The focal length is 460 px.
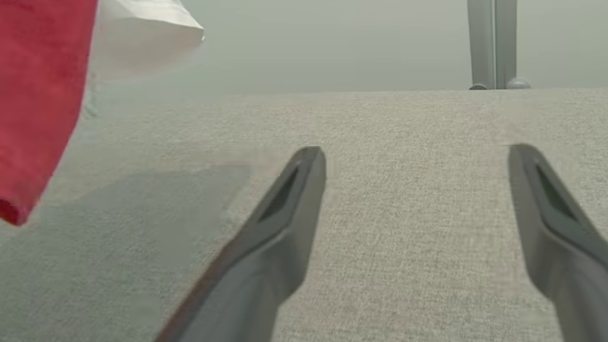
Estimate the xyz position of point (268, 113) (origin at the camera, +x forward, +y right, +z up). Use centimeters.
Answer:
(44.0, -3.3, 5.3)

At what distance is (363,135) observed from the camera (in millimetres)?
368

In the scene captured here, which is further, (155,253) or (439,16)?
(439,16)

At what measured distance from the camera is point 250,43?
0.71m

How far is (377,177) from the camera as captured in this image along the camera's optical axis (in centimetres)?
31.9

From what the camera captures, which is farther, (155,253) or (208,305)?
(155,253)

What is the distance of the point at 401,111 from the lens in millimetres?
385

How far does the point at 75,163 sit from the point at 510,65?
49.9 cm

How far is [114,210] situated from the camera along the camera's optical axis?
1.206 ft

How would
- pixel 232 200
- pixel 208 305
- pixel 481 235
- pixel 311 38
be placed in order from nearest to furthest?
pixel 208 305 < pixel 481 235 < pixel 232 200 < pixel 311 38

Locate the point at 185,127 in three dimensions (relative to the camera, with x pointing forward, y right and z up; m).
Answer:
(0.456, -0.108, 0.041)

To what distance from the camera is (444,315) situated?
22.1cm

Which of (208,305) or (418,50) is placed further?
(418,50)

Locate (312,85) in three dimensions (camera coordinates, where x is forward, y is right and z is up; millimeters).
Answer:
(716, 12, 131)

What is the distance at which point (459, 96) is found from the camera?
1.266 feet

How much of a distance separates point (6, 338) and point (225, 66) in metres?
0.54

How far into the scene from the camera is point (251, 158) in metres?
0.38

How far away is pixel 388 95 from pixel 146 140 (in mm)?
225

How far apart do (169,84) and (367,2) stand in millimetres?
407

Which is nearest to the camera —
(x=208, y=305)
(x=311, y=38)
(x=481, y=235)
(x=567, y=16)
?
(x=208, y=305)

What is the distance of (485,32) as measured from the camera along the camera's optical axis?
1.809ft

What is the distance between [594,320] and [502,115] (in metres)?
0.31

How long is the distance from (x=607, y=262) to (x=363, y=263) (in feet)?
0.64
